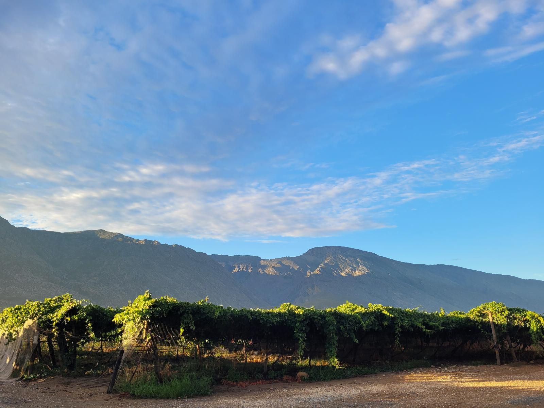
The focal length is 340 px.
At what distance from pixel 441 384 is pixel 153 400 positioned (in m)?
10.4

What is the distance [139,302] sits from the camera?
13.0 metres

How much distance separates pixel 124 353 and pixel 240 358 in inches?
183

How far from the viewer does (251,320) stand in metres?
14.8

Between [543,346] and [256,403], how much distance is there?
18.7 meters

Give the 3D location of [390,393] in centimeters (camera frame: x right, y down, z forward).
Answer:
(398, 637, 1152)

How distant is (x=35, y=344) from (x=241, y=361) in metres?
8.67

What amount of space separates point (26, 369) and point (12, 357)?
786mm

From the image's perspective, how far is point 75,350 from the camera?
52.5ft

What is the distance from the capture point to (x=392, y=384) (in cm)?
1332

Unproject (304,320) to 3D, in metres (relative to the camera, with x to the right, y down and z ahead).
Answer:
(1.49, 5.32, 15.62)

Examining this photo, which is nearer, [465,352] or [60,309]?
[60,309]

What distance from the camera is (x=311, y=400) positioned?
10.6m

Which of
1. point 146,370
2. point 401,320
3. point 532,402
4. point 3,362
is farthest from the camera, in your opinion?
point 401,320

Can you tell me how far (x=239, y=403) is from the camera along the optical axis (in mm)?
10328

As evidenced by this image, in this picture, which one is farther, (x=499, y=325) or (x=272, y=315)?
(x=499, y=325)

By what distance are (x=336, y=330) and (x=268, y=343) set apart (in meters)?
3.39

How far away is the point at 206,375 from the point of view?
13195mm

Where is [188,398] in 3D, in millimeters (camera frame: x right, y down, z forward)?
(-2692, 6292, 11102)

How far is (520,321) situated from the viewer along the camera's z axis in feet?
64.9

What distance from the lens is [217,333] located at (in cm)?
1430

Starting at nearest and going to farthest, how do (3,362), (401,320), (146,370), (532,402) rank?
(532,402) → (146,370) → (3,362) → (401,320)
